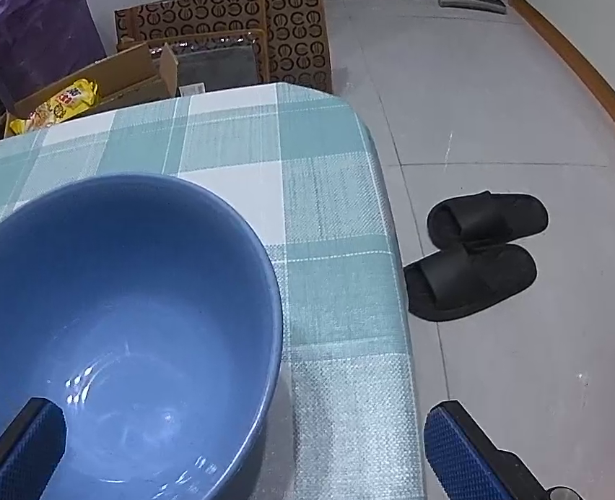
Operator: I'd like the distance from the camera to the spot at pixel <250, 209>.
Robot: 28.9cm.
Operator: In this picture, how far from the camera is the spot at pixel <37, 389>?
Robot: 19.4cm.
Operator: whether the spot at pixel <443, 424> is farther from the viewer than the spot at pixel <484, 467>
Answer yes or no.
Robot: Yes.
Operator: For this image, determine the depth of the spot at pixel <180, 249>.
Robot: 20.0cm.
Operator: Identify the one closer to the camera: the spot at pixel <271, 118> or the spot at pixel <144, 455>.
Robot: The spot at pixel <144, 455>.
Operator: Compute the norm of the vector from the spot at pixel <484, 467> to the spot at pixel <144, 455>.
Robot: 17.1cm.
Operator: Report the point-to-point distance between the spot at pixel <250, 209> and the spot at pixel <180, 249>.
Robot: 9.6cm.
